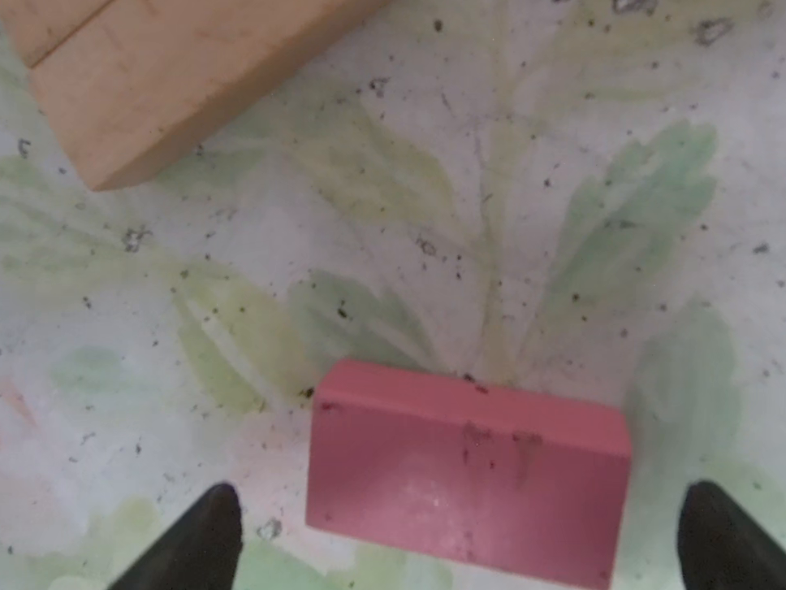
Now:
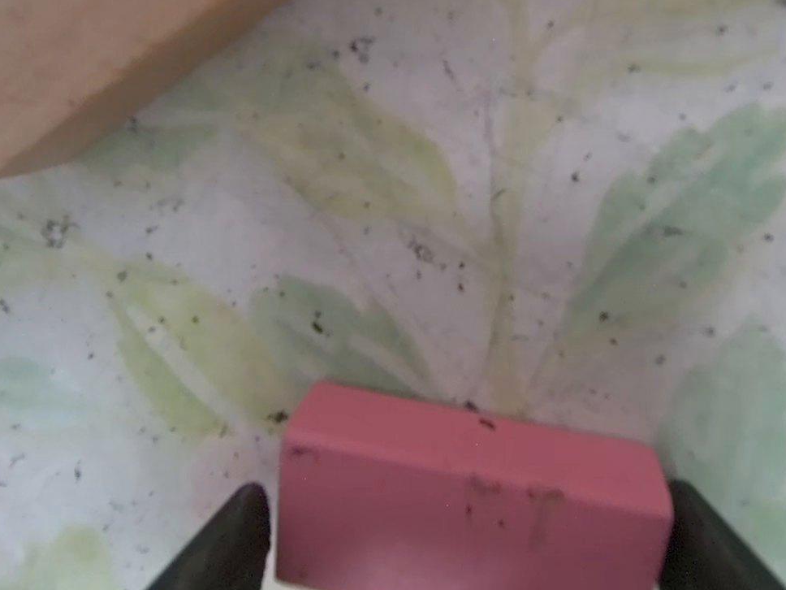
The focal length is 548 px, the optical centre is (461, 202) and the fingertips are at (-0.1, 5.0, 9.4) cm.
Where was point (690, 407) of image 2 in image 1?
[651, 374]
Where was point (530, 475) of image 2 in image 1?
[515, 424]
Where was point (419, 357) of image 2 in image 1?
[425, 337]
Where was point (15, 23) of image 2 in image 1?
[121, 72]
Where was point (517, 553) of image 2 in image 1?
[506, 491]
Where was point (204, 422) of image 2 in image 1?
[246, 398]
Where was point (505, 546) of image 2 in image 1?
[495, 485]
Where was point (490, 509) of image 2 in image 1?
[483, 452]
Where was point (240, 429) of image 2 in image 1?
[276, 404]
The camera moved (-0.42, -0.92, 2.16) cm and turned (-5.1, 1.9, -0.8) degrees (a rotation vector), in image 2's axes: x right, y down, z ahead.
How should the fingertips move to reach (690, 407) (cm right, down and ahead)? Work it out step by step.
In image 1: (651, 374)
Lens distortion: small
With the camera's turn undone = (651, 374) rotated by (5.1, -1.9, 0.8) degrees = (625, 323)
Shift in y = 323 − 407 = -84 px
Pixels from centre = 323 − 202 = 121 px
Depth = (focal length × move down − pixels from centre × move ahead) ÷ shift = (548 × (-0.92) − 121 × 2.16) ÷ (-84) = (-504.16 − 261.36) ÷ (-84) = -765.52 ÷ (-84) = 9.1 cm
Right of the camera ≈ 3.8 cm
Down from the camera ≈ 3.2 cm
From the fingertips = (right, down, depth) − fingertips = (3.8, 3.2, 9.1) − (-0.1, 5.0, 9.4) = (3.9, -1.8, -0.3) cm
Between the fingers? no
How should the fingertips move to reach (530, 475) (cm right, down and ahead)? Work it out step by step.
In image 1: (515, 424)
Lens distortion: small
With the camera's turn undone = (515, 424) rotated by (5.1, -1.9, 0.8) degrees = (493, 369)
Shift in y = 369 − 475 = -106 px
Pixels from centre = 369 − 202 = 167 px
Depth = (focal length × move down − pixels from centre × move ahead) ÷ shift = (548 × (-0.92) − 167 × 2.16) ÷ (-106) = (-504.16 − 360.72) ÷ (-106) = -864.88 ÷ (-106) = 8.2 cm
Right of the camera ≈ 1.0 cm
Down from the camera ≈ 3.8 cm
From the fingertips = (right, down, depth) − fingertips = (1.0, 3.8, 8.2) − (-0.1, 5.0, 9.4) = (1.1, -1.2, -1.2) cm
Between the fingers? maybe
